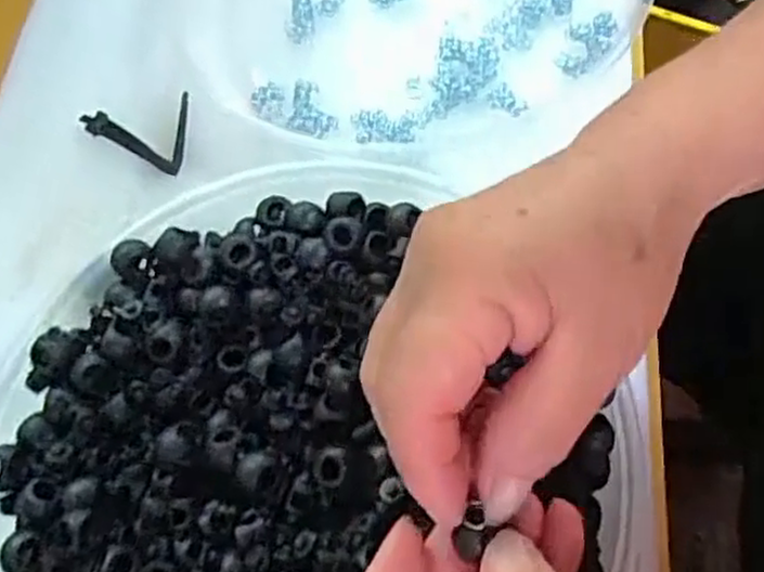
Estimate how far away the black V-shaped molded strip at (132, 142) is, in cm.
38.5
